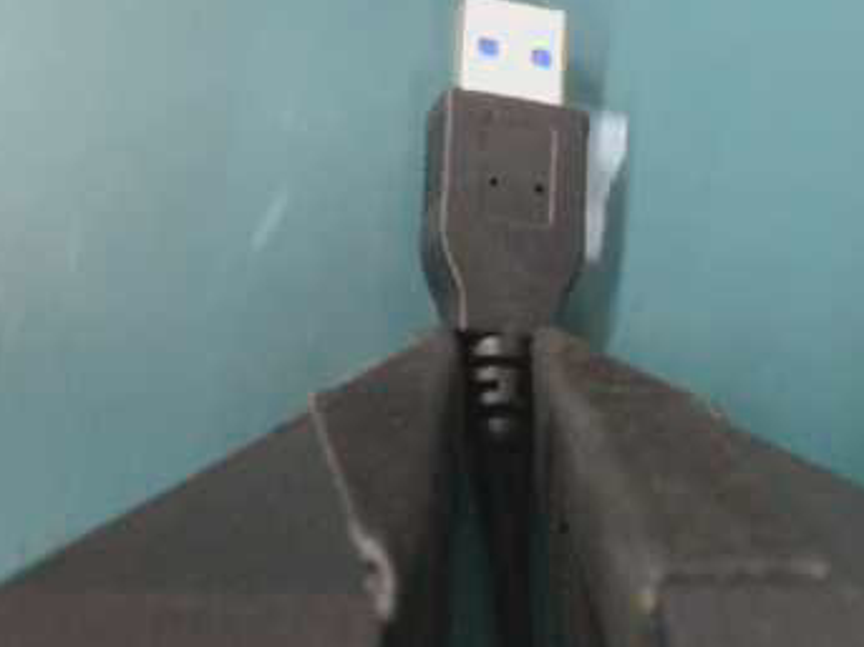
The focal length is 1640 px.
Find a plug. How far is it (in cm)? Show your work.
Position in the image: (505, 187)
Edge pixels: (428, 162), (584, 167)
Size in the image = √((584 - 428)² + (167 - 162)²) = 156 px
Physical size ≈ 1.6 cm
Distance from the camera = focal length · physical size / size in the image = 1640 · 1.6 / 156 = 16.8 cm
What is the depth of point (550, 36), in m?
0.173
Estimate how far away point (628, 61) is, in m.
0.169
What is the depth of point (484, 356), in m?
0.161
